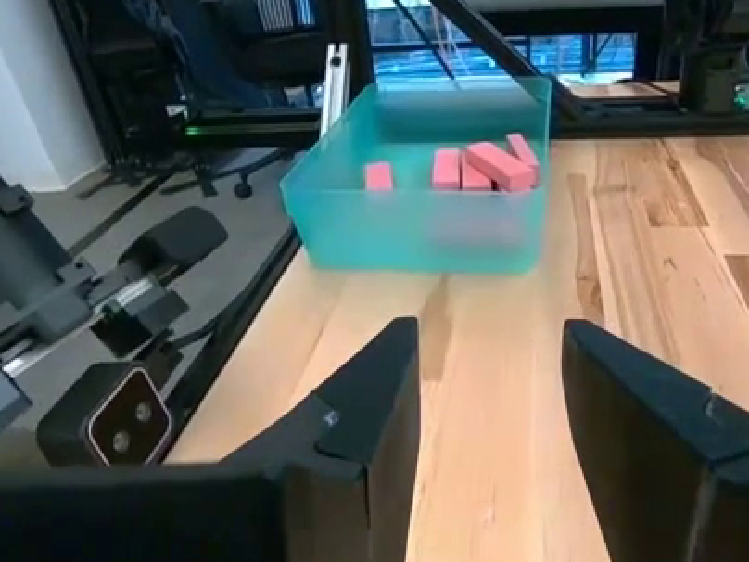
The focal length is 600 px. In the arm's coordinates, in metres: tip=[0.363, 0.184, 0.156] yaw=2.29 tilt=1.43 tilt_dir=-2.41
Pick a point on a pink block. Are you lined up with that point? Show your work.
Pink block: at (488, 158)
Spot straight below the gripper: below the image
Error right in the image ≈ 0.012 m
Error up in the image ≈ 0.399 m
Image right, in the arm's axes = (cos(yaw), sin(yaw)) = (cos(2.29), sin(2.29)) = (-0.659, 0.752)
Image up, in the arm's axes = (-sin(yaw), cos(yaw)) = (-0.752, -0.659)
Move = error right * image right + error up * image up = 0.012 * (-0.659, 0.752) + 0.399 * (-0.752, -0.659) = (-0.308, -0.254) m
Goal = tip + move = (0.363, 0.184) + (-0.308, -0.254) = (0.055, -0.070) m
Length of the move = sqrt((-0.308)^2 + (-0.254)^2) = 0.399 m
Lined up (within 0.02 m)? 0.399 >= 0.02, so no
